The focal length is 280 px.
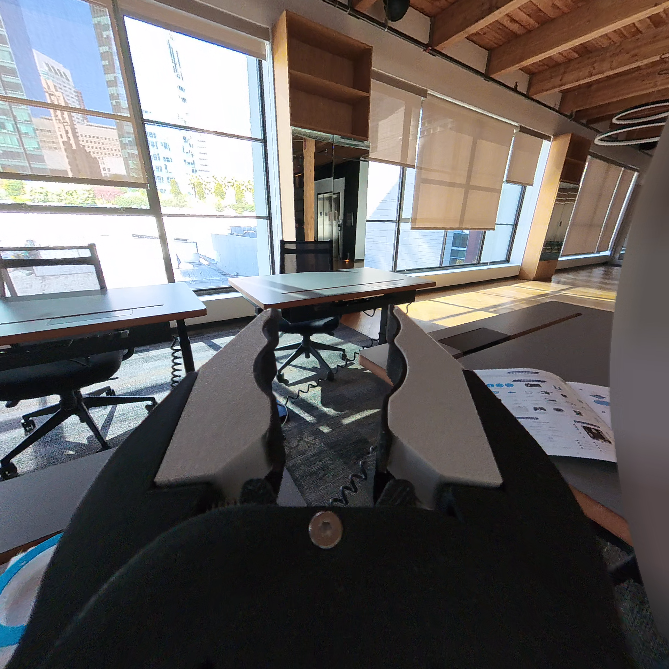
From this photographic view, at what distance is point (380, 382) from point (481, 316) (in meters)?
2.409

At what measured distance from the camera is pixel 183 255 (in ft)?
10.266

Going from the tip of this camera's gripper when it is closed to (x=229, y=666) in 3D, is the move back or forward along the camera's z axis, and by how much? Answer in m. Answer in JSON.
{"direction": "back", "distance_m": 0.116}

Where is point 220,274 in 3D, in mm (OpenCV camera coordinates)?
(-1385, -734, 3407)

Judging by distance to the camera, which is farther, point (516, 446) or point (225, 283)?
point (225, 283)

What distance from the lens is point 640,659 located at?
78.5 centimetres

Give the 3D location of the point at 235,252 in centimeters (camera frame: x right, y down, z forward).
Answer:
(-121.0, -100.6, 342.5)

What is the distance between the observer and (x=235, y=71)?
283.9 cm

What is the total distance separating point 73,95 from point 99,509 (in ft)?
12.130

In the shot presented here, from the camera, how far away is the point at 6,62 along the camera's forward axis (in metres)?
2.104

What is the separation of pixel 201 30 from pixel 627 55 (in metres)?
5.327

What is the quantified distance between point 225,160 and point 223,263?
110.6cm

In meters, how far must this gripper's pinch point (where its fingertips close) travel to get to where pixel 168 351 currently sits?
2.893

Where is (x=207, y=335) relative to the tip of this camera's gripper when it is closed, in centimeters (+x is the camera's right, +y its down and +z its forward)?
(-133.9, 2.7, 280.0)

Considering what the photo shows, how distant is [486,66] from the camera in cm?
409.0

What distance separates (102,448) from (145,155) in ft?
8.651

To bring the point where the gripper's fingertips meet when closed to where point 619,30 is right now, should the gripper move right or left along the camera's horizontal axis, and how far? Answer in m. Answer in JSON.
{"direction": "right", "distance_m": 3.565}

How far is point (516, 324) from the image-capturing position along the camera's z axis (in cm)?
104.3

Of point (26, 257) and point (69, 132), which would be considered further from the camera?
point (69, 132)

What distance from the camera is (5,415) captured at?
1719mm

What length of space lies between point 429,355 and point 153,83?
3751 mm

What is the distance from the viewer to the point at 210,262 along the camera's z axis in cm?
330.4

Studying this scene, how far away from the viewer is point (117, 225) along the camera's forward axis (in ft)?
8.976

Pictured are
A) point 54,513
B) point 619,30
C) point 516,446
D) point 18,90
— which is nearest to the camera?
point 516,446

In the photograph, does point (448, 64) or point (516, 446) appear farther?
point (448, 64)

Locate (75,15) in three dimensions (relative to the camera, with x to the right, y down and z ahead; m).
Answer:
(-2.021, -2.492, 2.192)

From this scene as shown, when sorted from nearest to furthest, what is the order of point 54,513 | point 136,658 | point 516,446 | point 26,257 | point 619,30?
point 136,658 → point 516,446 → point 54,513 → point 26,257 → point 619,30
